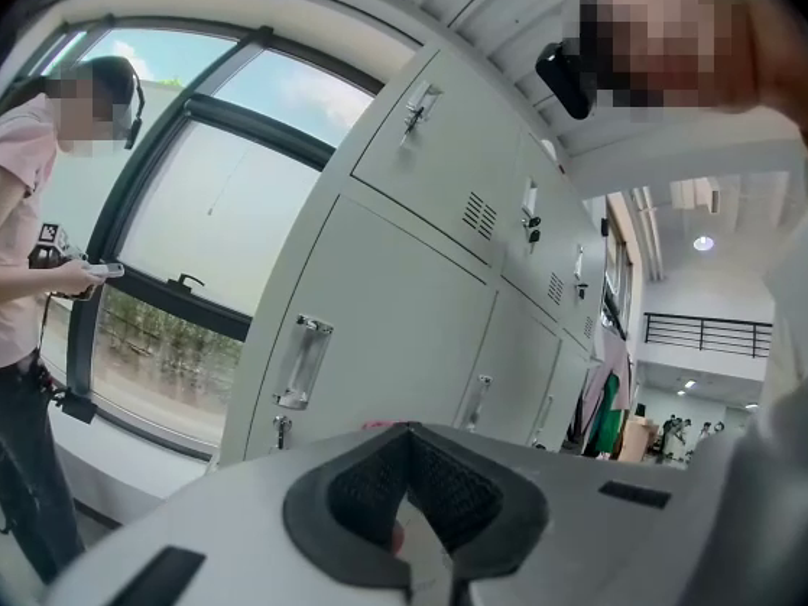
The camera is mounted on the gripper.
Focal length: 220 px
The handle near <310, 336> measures 4 cm across.
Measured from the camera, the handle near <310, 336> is 23 cm away.
